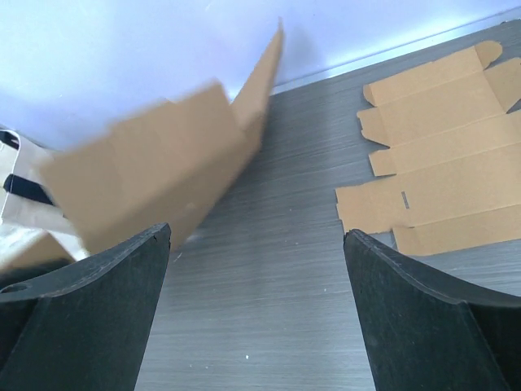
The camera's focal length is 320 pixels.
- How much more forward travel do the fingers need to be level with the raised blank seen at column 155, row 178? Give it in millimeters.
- About 162 millimeters.
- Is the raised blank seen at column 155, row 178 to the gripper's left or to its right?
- I'd say left.
